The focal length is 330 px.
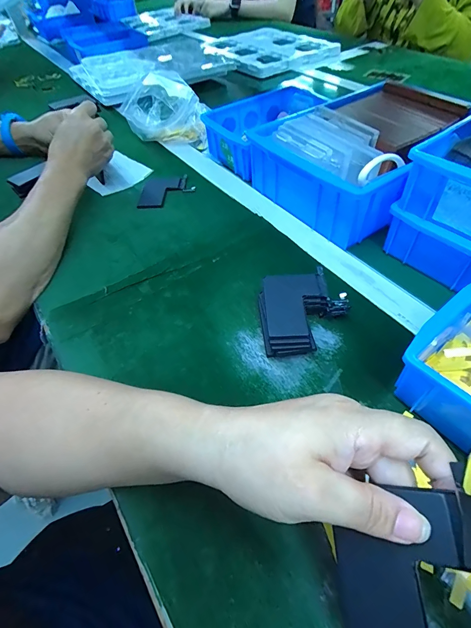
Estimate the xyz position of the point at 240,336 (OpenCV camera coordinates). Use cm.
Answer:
(0.5, 2.3, 32.9)

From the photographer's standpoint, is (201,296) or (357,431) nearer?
(357,431)

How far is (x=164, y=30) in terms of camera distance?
1.185 metres

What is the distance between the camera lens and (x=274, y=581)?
20.7 centimetres

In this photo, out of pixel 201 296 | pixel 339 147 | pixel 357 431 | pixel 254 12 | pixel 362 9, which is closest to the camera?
pixel 357 431

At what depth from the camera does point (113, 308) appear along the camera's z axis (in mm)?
361

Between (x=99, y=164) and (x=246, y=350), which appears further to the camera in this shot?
(x=99, y=164)

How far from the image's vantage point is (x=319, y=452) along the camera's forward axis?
0.145m

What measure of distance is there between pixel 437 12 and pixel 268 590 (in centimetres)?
131.8

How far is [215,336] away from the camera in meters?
0.331

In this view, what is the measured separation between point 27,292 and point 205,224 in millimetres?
234

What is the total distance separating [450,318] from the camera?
0.253 metres

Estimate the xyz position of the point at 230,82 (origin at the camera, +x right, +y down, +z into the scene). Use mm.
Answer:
(-14, -622, 881)

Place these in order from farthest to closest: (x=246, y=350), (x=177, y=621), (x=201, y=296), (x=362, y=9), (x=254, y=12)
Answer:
(x=254, y=12), (x=362, y=9), (x=201, y=296), (x=246, y=350), (x=177, y=621)

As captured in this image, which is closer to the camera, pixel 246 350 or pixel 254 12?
pixel 246 350

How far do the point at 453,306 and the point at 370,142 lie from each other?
27.3 cm

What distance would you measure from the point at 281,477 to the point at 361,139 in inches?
17.04

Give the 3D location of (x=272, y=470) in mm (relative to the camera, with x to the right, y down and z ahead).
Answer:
(16, 69, 143)

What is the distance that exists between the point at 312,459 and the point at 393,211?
0.311 meters

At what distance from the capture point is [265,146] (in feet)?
1.412

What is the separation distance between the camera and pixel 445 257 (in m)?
0.339

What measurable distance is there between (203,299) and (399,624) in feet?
0.943

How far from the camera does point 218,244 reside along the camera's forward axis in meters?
0.420
